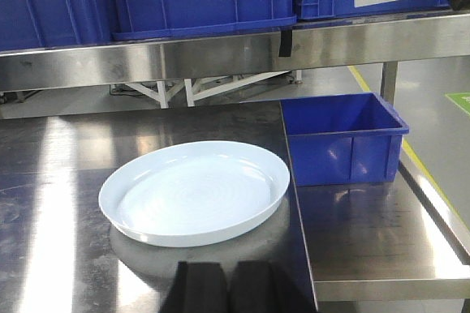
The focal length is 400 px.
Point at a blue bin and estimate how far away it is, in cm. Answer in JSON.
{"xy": [344, 137], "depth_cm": 110.5}
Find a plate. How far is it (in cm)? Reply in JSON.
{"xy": [196, 194], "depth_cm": 40.0}
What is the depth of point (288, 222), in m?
0.345
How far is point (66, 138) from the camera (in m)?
0.580
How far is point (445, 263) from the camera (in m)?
0.848
